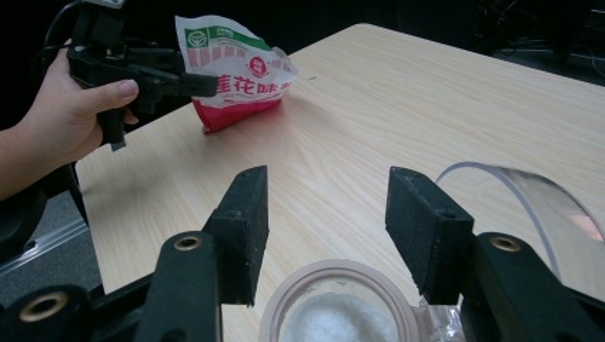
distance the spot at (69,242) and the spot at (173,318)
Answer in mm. 1539 millimeters
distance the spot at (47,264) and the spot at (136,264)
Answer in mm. 1228 millimeters
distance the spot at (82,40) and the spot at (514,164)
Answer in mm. 440 millimeters
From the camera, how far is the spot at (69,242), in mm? 1248 millimeters
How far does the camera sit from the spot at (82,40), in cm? 28.1 centimeters
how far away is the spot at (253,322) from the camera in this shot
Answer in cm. 25.2 centimeters
